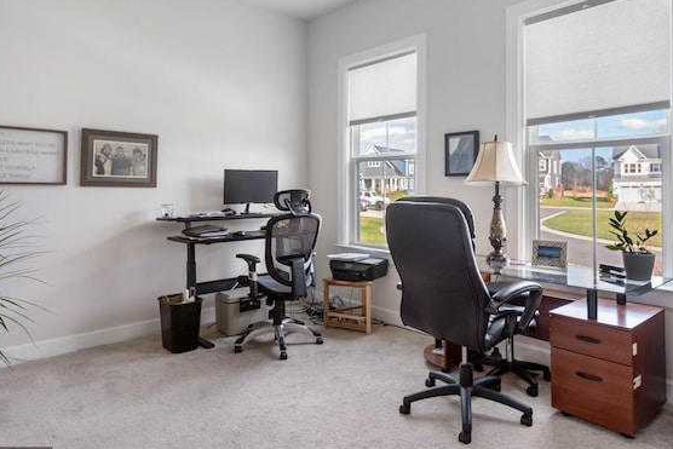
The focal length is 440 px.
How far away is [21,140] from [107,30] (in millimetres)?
1084

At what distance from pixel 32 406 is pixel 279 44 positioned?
3.73 metres

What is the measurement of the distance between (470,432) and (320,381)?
1023 millimetres

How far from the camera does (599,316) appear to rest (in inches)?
90.5

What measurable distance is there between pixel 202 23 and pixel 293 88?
1.10 m

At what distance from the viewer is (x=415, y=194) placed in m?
3.87

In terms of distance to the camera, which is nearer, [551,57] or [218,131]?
[551,57]

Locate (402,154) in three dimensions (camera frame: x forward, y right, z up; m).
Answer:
(4.05, 0.62, 0.65)

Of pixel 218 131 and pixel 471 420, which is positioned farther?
pixel 218 131

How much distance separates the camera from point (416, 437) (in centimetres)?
218

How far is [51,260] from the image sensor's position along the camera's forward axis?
3384mm

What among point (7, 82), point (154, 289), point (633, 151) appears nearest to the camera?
point (633, 151)

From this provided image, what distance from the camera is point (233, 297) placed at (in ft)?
12.5

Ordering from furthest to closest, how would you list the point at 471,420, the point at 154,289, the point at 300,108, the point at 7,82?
1. the point at 300,108
2. the point at 154,289
3. the point at 7,82
4. the point at 471,420

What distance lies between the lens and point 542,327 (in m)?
2.91

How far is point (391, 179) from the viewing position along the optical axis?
418cm

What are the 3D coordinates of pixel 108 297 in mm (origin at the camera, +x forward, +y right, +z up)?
(3677, -1848, -588)

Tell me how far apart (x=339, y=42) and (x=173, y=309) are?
9.89 ft

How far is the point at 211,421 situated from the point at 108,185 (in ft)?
7.18

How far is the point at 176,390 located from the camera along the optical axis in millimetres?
2764

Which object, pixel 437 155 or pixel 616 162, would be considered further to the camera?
pixel 437 155

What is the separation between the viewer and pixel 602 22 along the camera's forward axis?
2.70 m

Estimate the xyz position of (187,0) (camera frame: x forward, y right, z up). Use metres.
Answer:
(3.97, -1.33, 2.01)
